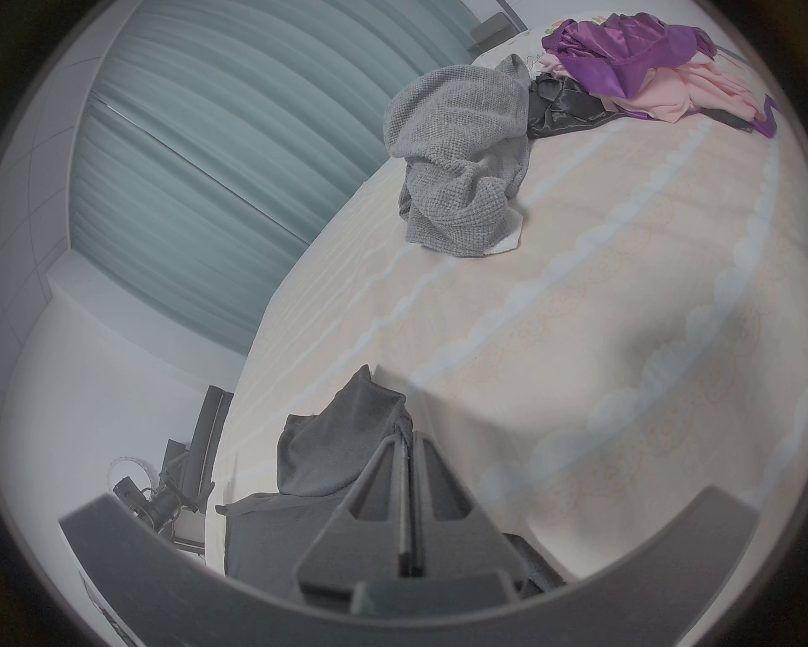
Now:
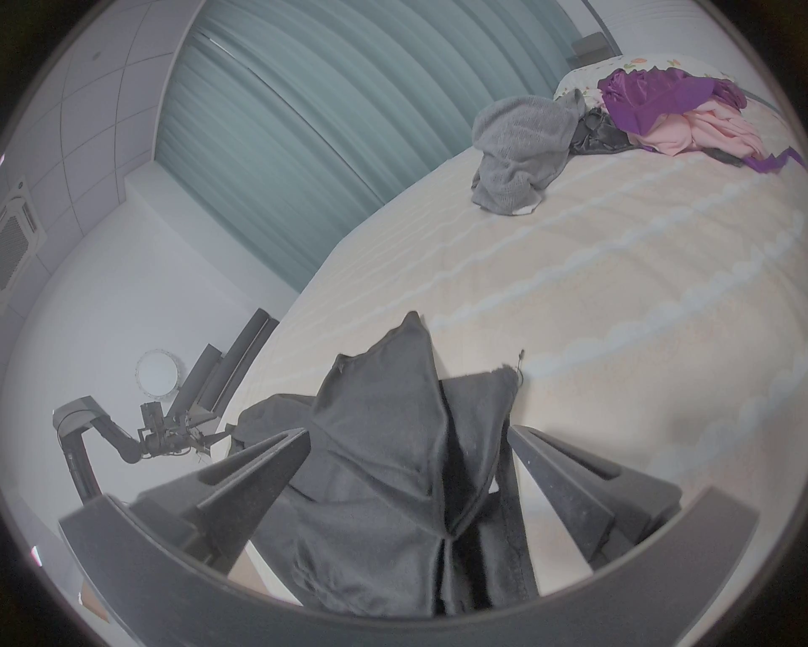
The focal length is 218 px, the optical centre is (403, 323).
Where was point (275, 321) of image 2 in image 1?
[230, 394]
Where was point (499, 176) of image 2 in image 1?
[450, 194]
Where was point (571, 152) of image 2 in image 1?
[530, 135]
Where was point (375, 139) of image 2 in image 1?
[283, 177]
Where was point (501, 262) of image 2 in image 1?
[501, 377]
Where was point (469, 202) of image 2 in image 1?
[405, 237]
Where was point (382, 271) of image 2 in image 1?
[311, 359]
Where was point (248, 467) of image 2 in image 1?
on the gripper
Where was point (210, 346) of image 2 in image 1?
[171, 441]
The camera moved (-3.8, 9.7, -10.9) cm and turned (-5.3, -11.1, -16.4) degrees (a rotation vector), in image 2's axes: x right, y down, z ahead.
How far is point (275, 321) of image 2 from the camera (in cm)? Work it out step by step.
Match in image 1: (230, 394)
Lens distortion: too large to triangulate
Estimated depth ≈ 224.5 cm
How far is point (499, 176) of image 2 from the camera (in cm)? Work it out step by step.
Match in image 1: (450, 194)
Lens distortion: too large to triangulate
Estimated depth ≈ 22.1 cm
